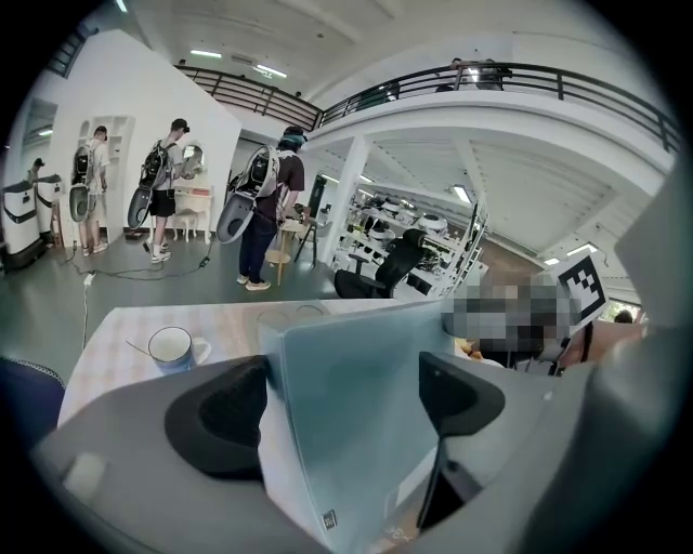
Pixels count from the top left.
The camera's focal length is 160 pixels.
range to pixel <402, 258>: 151.3 cm
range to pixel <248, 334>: 34.4 cm
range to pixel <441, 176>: 315.1 cm
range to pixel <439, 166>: 271.4 cm
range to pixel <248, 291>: 160.0 cm
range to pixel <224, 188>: 221.6 cm
